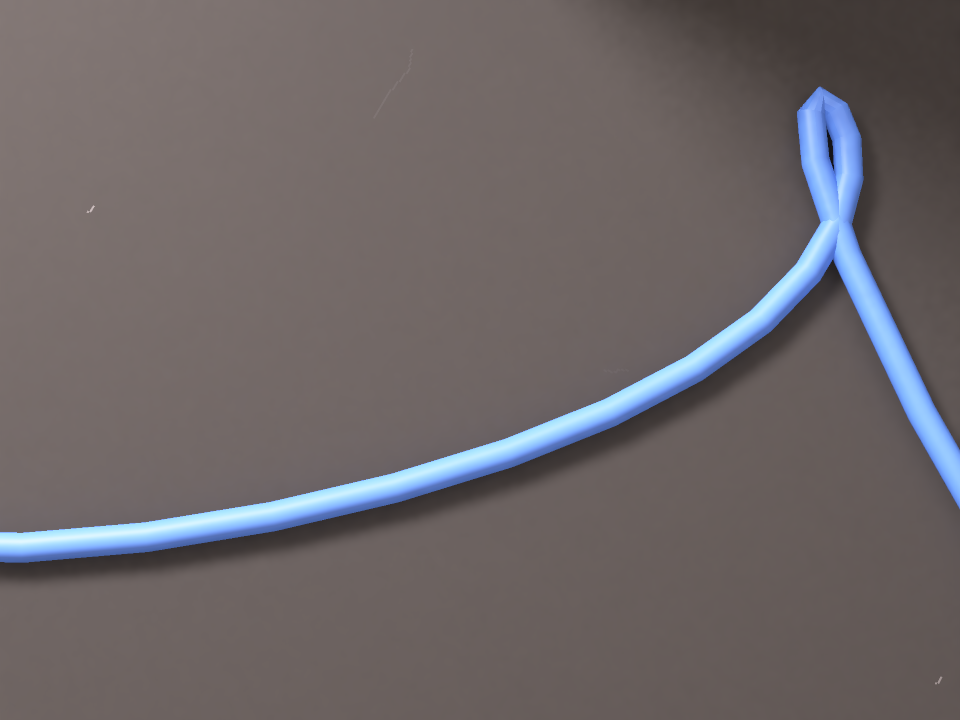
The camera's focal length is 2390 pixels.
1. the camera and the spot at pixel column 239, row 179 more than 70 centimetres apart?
Nope.
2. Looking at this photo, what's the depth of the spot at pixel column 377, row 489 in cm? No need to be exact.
43
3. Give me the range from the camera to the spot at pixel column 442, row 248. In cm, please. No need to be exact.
45
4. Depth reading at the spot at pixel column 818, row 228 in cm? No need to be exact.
45
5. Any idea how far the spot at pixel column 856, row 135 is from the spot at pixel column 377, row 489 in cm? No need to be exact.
11
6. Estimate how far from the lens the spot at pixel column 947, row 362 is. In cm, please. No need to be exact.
45
